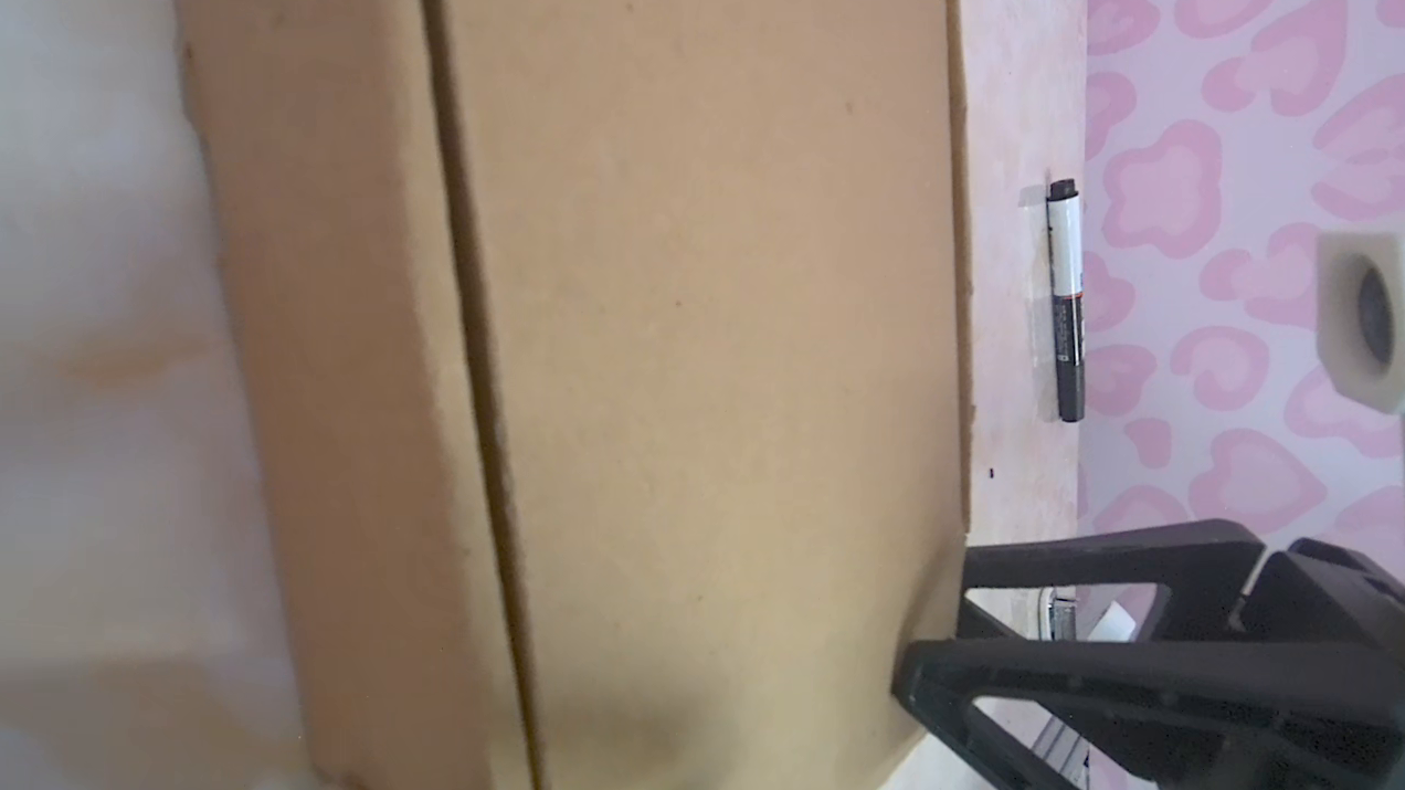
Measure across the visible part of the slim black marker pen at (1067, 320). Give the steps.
True size ≈ 14.6 cm
Edges: (1062, 179), (1071, 422)
Size in pixels = √((1071 - 1062)² + (422 - 179)²) = 243 px
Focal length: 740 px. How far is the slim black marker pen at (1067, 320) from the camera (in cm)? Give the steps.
Depth = focal length · true size / size in pixels = 740 · 14.6 / 243 = 44.5 cm
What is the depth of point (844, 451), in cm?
13.9
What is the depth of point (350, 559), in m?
0.09
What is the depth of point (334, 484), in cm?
9.2
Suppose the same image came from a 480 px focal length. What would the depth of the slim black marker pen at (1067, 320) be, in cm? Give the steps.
Depth = focal length · true size / size in pixels = 480 · 14.6 / 243 = 28.8 cm
